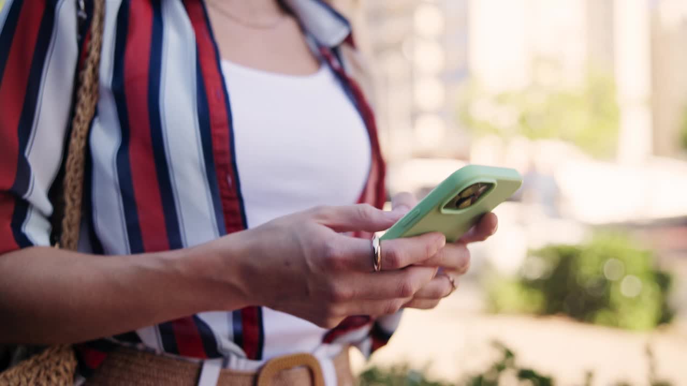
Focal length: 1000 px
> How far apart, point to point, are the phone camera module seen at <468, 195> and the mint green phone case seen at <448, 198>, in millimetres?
~29 mm.
